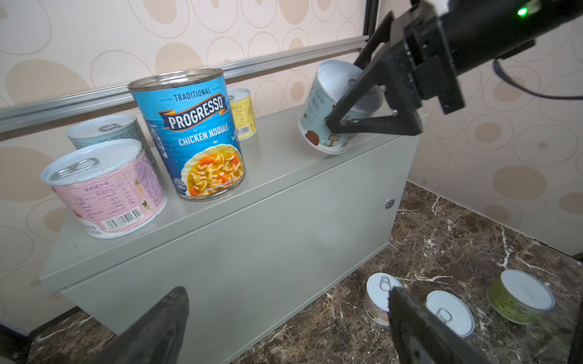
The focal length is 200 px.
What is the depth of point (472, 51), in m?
0.143
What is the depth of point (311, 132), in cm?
24.0
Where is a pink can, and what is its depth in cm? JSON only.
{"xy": [107, 188], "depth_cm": 17.1}
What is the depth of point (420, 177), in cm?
80.6
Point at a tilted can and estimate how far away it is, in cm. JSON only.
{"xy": [318, 119], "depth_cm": 22.4}
